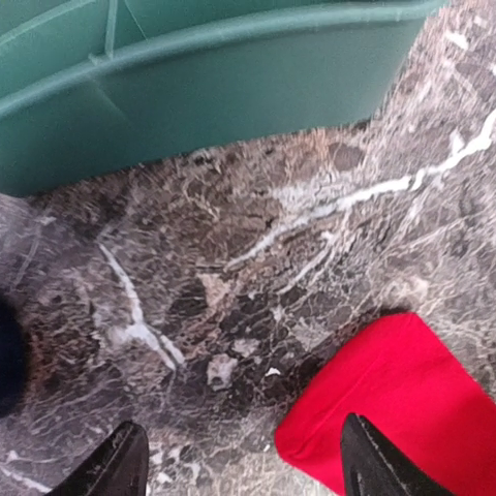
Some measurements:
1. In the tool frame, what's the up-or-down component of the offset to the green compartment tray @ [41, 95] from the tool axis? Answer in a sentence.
Looking through the wrist camera, the vertical separation between the gripper's forward line and the green compartment tray is 9.0 centimeters up.
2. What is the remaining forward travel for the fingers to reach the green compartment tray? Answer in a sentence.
The approach-axis offset between the TCP and the green compartment tray is 3.9 centimeters.
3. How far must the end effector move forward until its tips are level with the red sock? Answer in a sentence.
Projected onto the approach axis, the distance from the fingertips to the red sock comes to 3.6 centimeters.
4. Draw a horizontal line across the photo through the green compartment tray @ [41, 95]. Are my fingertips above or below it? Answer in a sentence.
The fingertips appear below the green compartment tray @ [41, 95] in the photo.
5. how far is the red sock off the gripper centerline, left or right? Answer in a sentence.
Centering the tool tip on the red sock calls for a sideways translation of 6.3 centimeters right.
